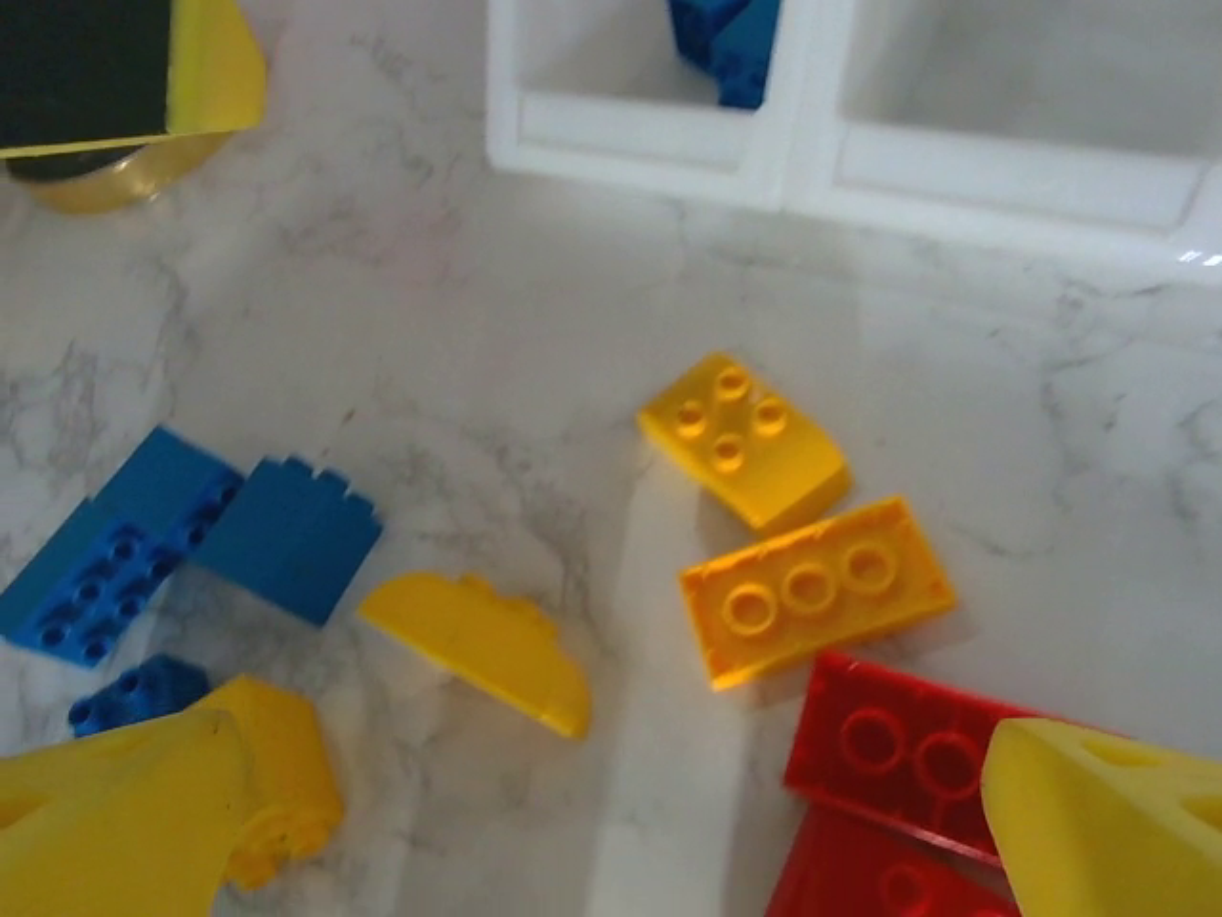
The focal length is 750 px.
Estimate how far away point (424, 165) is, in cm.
34.9
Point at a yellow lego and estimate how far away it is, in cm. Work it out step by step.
Location: (854, 577)
Opposite edges: (696, 632), (931, 551)
Span in the image = √((931 − 696)² + (632 − 551)²) = 249 px
Physical span ≈ 6.3 cm
Distance = focal length × physical span / span in the image = 750 × 6.3 / 249 = 19.0 cm
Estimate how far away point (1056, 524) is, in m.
0.197
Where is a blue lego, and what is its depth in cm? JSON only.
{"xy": [163, 686], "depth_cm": 22.0}
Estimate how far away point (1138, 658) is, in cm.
17.7
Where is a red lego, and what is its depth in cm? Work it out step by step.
Location: (888, 744)
Opposite edges: (889, 824), (931, 683)
Span in the image = √((931 − 889)² + (824 − 683)²) = 147 px
Physical span ≈ 3.1 cm
Distance = focal length × physical span / span in the image = 750 × 3.1 / 147 = 15.8 cm
